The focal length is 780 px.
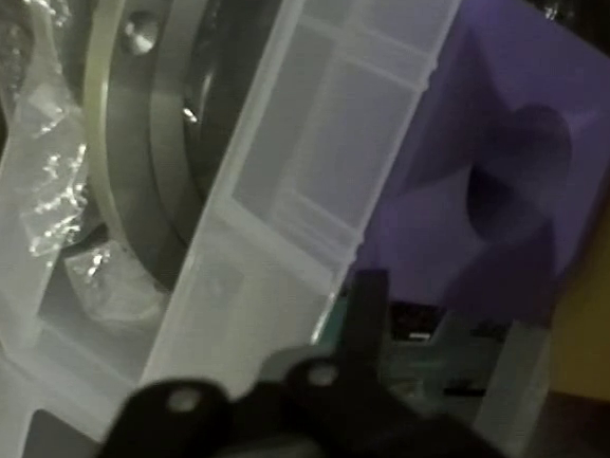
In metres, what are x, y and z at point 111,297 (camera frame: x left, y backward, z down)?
(0.061, -0.266, 0.022)

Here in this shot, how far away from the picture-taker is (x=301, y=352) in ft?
0.568

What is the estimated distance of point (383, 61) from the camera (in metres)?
0.167

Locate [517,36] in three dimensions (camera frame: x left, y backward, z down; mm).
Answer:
(-48, -172, -44)

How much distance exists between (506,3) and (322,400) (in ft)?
0.330

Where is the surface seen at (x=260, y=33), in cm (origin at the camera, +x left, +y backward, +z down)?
(1.3, -23.7, -5.8)

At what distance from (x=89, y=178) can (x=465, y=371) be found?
0.479 ft

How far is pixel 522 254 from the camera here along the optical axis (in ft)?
0.663

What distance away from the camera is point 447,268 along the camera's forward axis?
18.8 cm

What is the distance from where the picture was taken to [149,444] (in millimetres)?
103

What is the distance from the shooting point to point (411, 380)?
0.915 feet

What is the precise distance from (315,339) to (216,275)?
38mm

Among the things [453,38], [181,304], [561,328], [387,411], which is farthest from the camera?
[561,328]

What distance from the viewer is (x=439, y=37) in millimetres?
158

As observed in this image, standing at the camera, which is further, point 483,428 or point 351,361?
point 483,428

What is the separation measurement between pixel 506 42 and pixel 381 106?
0.033m

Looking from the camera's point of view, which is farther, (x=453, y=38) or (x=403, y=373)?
(x=403, y=373)

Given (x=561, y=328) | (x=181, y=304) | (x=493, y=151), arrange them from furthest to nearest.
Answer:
(x=561, y=328) > (x=181, y=304) > (x=493, y=151)

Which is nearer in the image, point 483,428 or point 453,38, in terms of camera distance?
point 453,38

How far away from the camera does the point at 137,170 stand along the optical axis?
234 mm

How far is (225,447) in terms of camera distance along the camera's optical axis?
0.111 meters

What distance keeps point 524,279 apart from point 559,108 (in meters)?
0.049

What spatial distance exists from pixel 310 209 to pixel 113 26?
7.5cm
